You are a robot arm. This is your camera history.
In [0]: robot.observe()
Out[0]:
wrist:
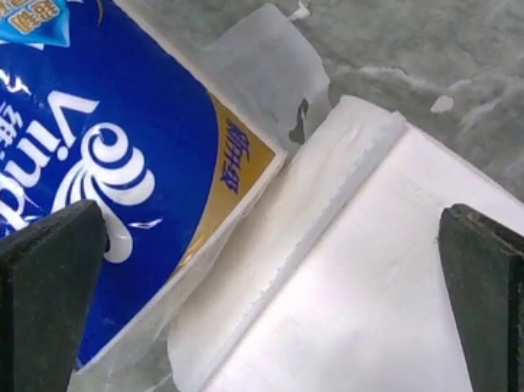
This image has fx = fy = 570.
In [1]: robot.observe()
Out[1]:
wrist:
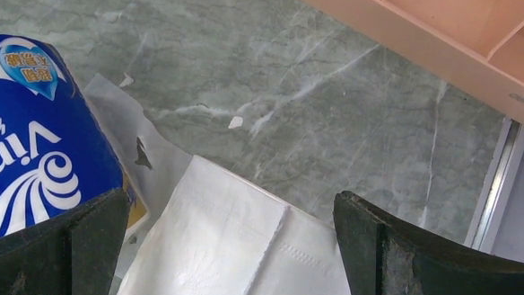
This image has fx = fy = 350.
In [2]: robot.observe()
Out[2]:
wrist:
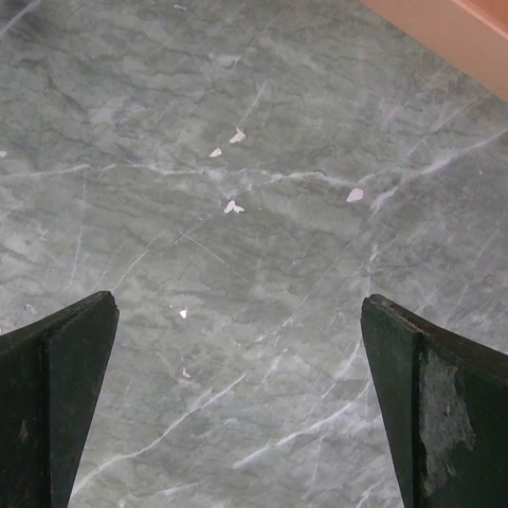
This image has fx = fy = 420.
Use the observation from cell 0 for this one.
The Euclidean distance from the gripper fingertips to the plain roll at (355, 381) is 0.054 meters.
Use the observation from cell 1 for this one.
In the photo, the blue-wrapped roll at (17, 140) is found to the left of the gripper.
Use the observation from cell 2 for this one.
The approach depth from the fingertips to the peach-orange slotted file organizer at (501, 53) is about 0.141 meters.
